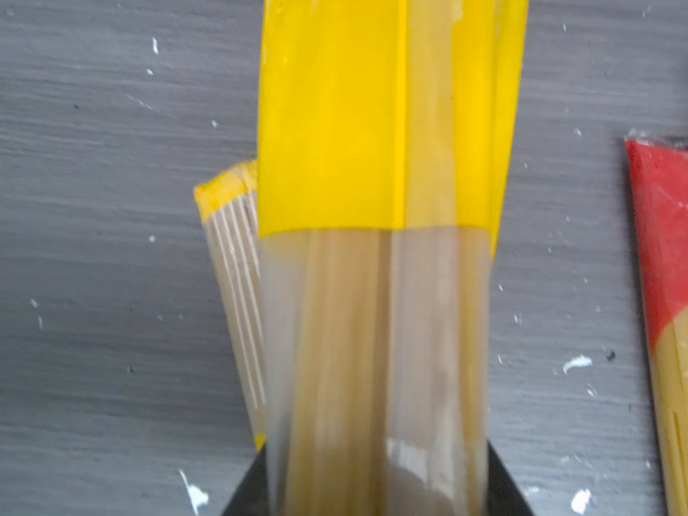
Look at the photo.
Input: Q: distance between point (162, 247) and point (63, 432)?
a: 9.6 cm
b: 5.3 cm
Output: a
Input: How much farther than point (411, 5) is point (162, 247) from the camera?
a: 24.5 cm
b: 15.0 cm
Output: b
Input: Give the 3D distance separating point (212, 460) and point (411, 5).
a: 21.0 cm
b: 10.4 cm
c: 42.4 cm
d: 5.2 cm
Output: a
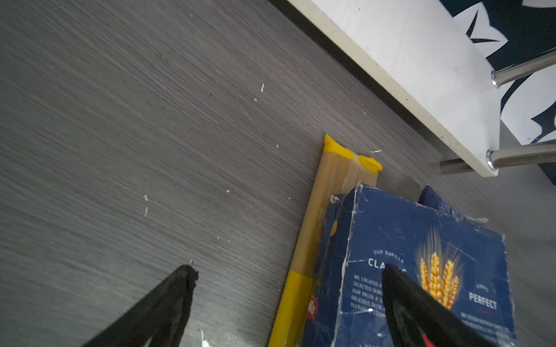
Input: Q: distance between point (498, 42) and point (86, 267)?
a: 18.2 cm
b: 74.3 cm
c: 36.8 cm
Output: b
Input: Give the 3D distance separating point (111, 139) and point (61, 72).
a: 0.6 cm
b: 2.8 cm
c: 5.9 cm
d: 1.3 cm
Output: c
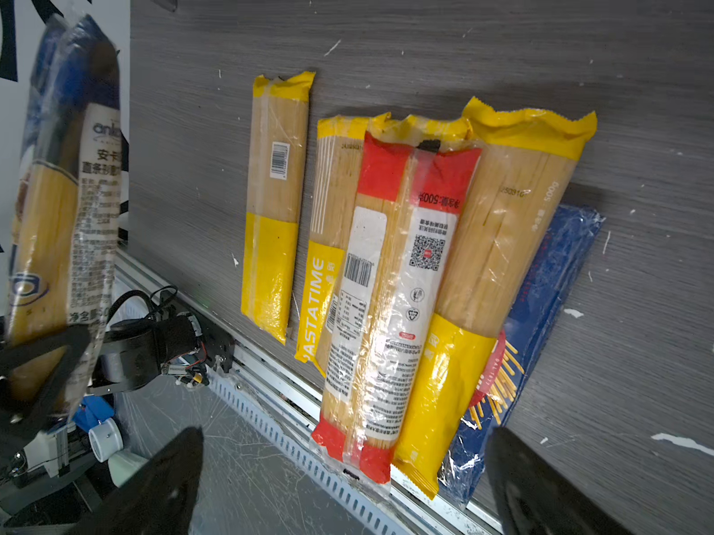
Input: Q: distance between point (78, 298) and point (565, 295)?
a: 9.6 cm
b: 72.5 cm
c: 18.8 cm
d: 36.9 cm
Output: d
Input: Give the 3D distance separating point (166, 324) and point (453, 272).
a: 70.6 cm
b: 110.8 cm
c: 45.0 cm
d: 173.9 cm
Output: c
